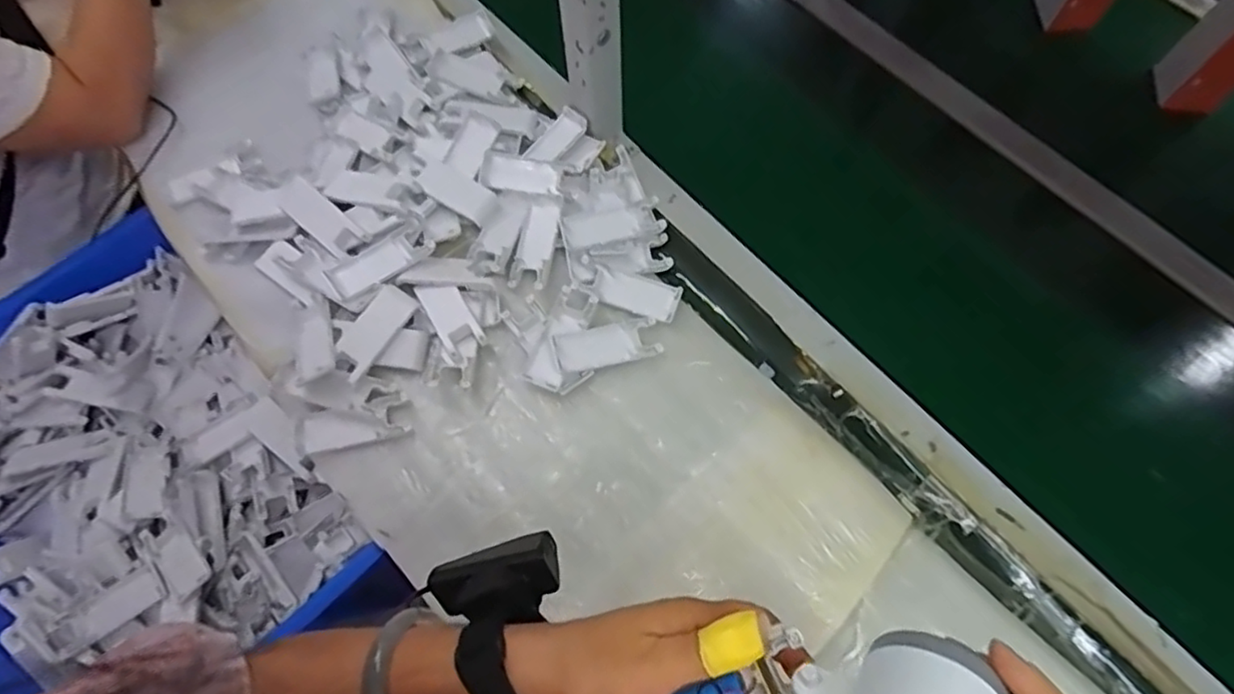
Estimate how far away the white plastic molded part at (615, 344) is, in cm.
62.2
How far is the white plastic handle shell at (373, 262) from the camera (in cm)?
63.7
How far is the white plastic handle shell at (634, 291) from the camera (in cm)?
64.4
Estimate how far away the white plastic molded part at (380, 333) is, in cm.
61.1
